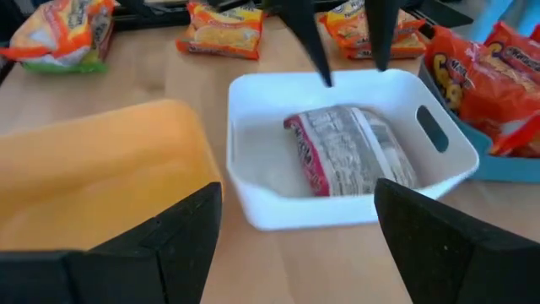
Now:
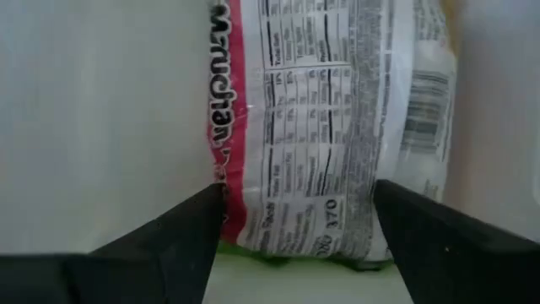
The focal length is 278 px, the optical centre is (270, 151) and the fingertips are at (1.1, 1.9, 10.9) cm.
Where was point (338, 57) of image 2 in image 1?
[343, 131]
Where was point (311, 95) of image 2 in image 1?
[338, 142]
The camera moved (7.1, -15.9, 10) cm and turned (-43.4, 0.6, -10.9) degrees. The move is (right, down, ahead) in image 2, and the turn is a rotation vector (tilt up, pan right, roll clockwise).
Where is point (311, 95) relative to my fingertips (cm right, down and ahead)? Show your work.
Match in image 1: (338, 142)
Lens distortion: small
Corrected for the turn = (338, 142) rotated by (43.4, -0.6, 10.9) degrees = (387, -104)
Disparity in y = -104 - 95 = -199 px
Pixels from centre = -104 - 151 = -255 px
Depth = (focal length × move down - pixels from centre × move ahead) / disparity = (278 × (-15.9) - (-255) × 10) / (-199) = (-4420.2 - (-2550)) / (-199) = -1870.2 / (-199) = 9.4 cm
Right of the camera = (x - centre x) × depth / focal length = (311 - 270) × 9.4 / 278 = 1.4 cm
Down from the camera = (y - centre y) × depth / focal length = (95 - 151) × 9.4 / 278 = -1.9 cm
Offset = (right, down, depth) - fingertips = (1.4, -1.9, 9.4) - (1.1, 1.9, 10.9) = (0.3, -3.8, -1.5) cm
Between the fingers? no
